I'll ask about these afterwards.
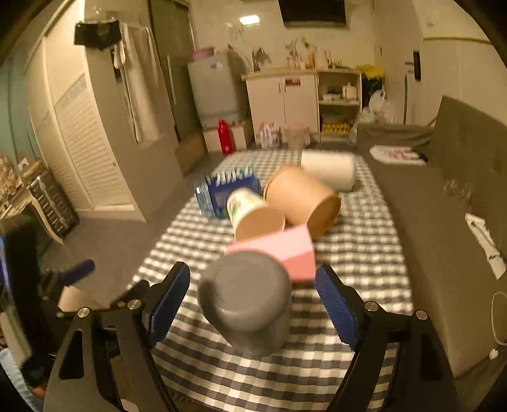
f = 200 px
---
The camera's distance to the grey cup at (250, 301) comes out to 11.2 centimeters.
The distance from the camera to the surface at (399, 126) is 86.8 centimeters.
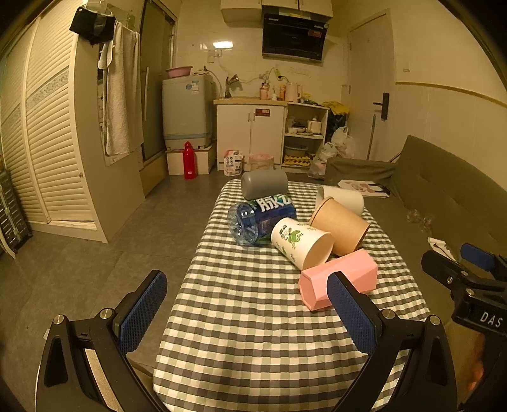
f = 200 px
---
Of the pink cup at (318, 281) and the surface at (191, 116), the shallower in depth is the pink cup at (318, 281).
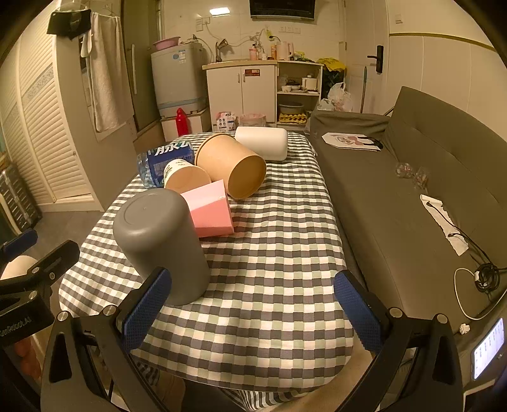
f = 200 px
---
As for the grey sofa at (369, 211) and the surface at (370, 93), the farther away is the surface at (370, 93).
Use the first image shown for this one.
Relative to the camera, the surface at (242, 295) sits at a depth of 11.6 centimeters.
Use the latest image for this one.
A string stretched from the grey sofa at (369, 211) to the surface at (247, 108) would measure 171.8 centimeters.
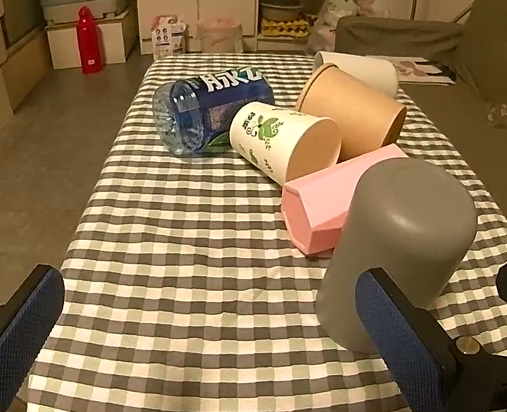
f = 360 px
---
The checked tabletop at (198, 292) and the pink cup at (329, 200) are 10.4 centimeters apart.
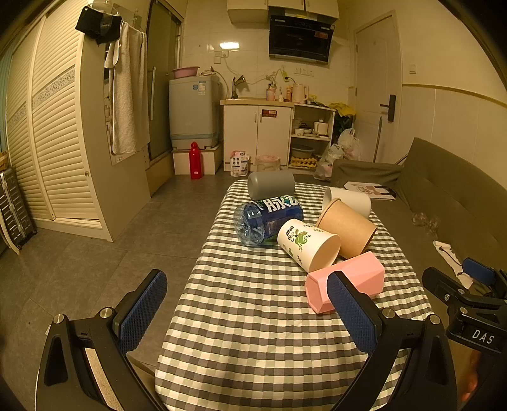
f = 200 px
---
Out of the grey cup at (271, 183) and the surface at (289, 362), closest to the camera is the surface at (289, 362).
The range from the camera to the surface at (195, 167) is 188.7 centimeters.
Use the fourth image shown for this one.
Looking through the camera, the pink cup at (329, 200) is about 23.0 centimeters away.
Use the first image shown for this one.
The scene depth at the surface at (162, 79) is 116.5 centimeters.
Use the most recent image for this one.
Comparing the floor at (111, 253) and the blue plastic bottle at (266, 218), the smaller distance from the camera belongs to the blue plastic bottle.
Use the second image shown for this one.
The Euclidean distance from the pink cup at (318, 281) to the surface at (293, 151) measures 206.1 centimeters.
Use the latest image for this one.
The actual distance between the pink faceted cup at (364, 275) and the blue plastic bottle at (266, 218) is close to 16.6 centimeters.
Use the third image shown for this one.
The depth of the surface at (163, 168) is 31.6 centimeters.
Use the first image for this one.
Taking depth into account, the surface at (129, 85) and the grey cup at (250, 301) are 145.1 centimeters apart.
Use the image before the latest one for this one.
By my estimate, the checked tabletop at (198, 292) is 22.5 centimeters from the camera.
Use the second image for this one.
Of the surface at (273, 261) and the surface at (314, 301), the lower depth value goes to the surface at (314, 301).
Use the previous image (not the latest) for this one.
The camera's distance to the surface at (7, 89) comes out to 130.7 centimeters.
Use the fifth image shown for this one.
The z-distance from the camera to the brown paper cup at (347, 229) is 26.8 centimeters.
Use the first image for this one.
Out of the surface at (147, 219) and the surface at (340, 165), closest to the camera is the surface at (340, 165).
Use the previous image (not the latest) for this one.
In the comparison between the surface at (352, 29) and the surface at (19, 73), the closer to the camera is the surface at (352, 29).
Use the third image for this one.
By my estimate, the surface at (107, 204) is 112.2 centimeters from the camera.
